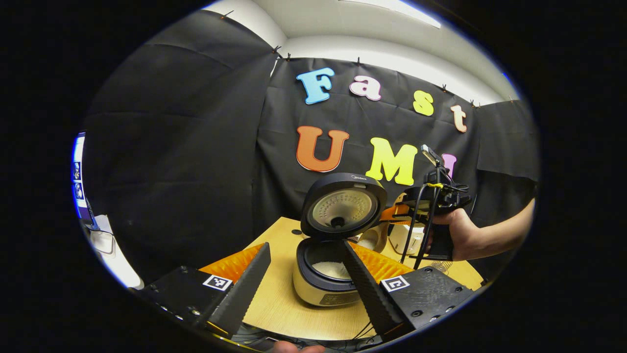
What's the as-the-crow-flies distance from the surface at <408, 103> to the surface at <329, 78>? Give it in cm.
About 55.7 cm
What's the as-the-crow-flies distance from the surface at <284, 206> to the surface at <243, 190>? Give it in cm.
About 27.6 cm
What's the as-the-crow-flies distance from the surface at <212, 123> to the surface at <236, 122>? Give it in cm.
About 14.7 cm
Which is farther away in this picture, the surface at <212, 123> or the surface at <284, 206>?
The surface at <284, 206>
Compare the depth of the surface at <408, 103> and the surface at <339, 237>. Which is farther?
The surface at <408, 103>
